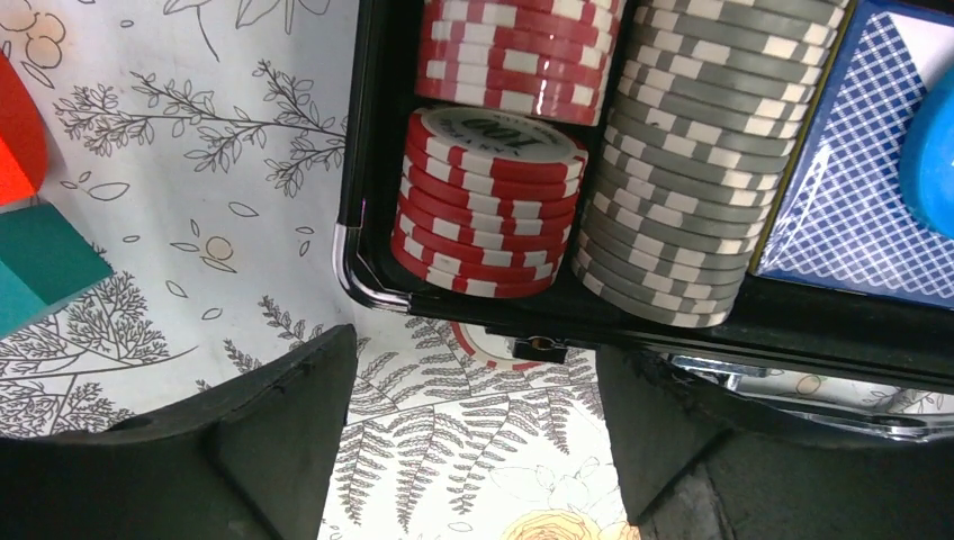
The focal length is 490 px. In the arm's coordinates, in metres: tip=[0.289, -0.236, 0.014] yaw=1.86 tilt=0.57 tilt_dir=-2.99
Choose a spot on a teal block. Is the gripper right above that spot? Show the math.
Teal block: at (51, 264)
Where the gripper would land: (471, 333)
Error right in the image ≈ -0.109 m
Error up in the image ≈ 0.028 m
Image right, in the arm's axes = (cos(yaw), sin(yaw)) = (cos(1.86), sin(1.86)) = (-0.285, 0.958)
Image up, in the arm's axes = (-sin(yaw), cos(yaw)) = (-0.958, -0.285)
Move = error right × image right + error up × image up = -0.109 × (-0.285, 0.958) + 0.028 × (-0.958, -0.285) = (0.004, -0.112) m
Target = tip + move = (0.289, -0.236) + (0.004, -0.112) = (0.293, -0.348) m
Length of the move = √(0.004² + (-0.112)²) = 0.112 m
Lined up (within 0.02 m)? 0.112 ≥ 0.02, so no
